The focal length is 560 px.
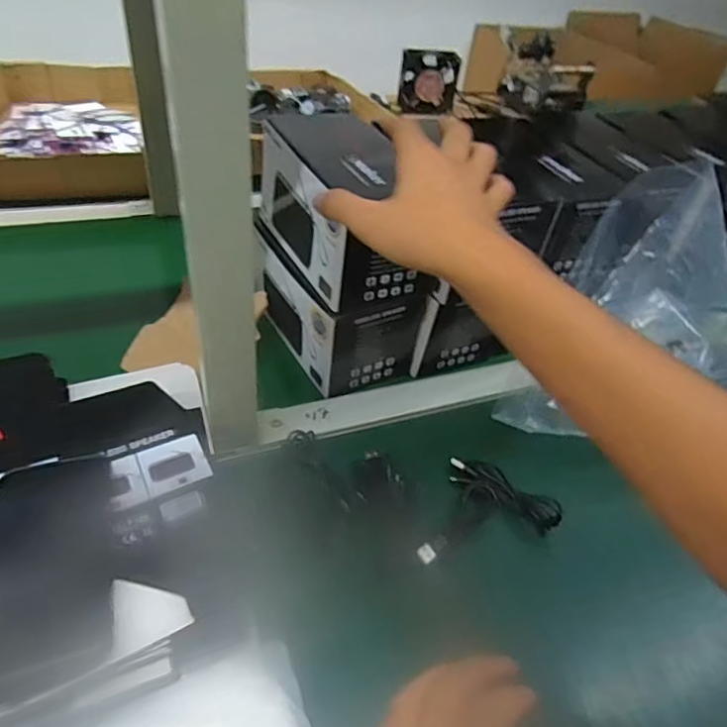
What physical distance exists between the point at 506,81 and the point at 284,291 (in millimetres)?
1087

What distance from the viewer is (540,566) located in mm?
450

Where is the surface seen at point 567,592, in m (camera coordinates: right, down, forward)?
(0.161, 0.181, 0.438)

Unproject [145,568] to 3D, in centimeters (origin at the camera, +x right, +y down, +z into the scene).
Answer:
(-14.3, 13.4, 36.3)

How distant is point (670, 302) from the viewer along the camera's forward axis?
468 millimetres

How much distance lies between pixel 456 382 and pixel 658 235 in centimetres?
22.3

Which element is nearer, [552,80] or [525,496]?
[525,496]

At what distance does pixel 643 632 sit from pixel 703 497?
0.717ft

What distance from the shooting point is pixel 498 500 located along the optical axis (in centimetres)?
47.2

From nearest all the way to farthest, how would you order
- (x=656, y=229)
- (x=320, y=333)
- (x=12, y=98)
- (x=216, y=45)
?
1. (x=216, y=45)
2. (x=656, y=229)
3. (x=320, y=333)
4. (x=12, y=98)

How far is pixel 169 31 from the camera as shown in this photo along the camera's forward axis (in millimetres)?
271

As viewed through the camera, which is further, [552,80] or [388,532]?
[552,80]

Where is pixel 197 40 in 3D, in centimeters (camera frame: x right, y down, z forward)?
(-8.3, -16.2, 27.8)

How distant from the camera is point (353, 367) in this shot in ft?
1.799

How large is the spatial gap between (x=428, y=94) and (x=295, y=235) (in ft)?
2.927

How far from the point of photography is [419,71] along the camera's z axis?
1233 millimetres

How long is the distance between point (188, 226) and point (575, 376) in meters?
0.243

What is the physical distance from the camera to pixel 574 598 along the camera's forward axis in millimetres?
435

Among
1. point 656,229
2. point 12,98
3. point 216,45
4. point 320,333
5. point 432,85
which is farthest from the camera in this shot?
point 432,85

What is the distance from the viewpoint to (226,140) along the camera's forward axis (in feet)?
1.022

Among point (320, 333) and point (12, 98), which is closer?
point (320, 333)

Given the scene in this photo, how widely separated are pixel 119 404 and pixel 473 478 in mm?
336

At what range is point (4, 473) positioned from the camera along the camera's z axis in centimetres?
39.0
